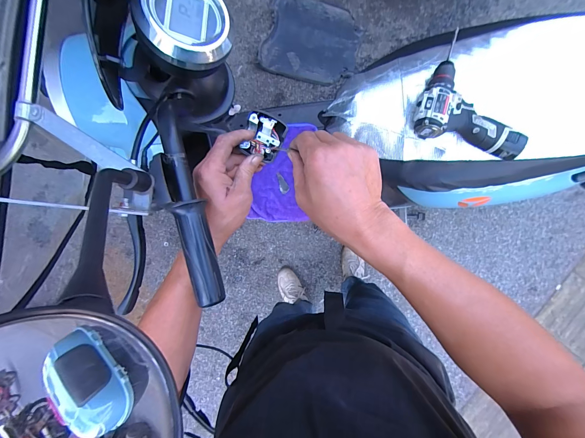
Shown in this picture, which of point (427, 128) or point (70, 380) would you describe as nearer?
point (70, 380)

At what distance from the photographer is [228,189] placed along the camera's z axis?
1.091 feet

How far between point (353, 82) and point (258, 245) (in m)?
0.877

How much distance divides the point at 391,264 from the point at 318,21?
144.8 centimetres

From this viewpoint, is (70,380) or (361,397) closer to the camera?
(361,397)

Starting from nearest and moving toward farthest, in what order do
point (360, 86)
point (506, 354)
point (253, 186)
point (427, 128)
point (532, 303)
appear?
point (506, 354)
point (427, 128)
point (360, 86)
point (253, 186)
point (532, 303)

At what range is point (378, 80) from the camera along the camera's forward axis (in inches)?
22.96

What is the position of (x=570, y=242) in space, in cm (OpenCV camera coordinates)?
(130.9, 11.2, 131.4)

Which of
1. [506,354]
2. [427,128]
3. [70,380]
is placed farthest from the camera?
[427,128]

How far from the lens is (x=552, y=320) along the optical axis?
128.7cm

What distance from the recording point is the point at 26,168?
1.046 feet

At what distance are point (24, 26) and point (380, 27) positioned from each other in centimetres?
146.2

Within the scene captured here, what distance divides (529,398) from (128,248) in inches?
57.85

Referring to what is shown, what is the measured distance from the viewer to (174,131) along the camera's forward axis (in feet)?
1.007

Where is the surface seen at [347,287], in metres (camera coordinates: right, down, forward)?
(0.230, 0.287, 1.173)

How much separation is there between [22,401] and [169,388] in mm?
584

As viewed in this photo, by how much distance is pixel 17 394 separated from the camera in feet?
1.592

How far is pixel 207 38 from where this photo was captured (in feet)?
1.110

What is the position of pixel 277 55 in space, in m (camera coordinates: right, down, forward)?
(-0.072, -0.773, 1.314)

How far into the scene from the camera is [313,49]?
1.327 m

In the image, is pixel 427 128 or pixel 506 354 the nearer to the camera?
pixel 506 354

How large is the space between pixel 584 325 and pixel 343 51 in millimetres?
1696

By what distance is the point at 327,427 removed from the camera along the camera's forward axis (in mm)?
250
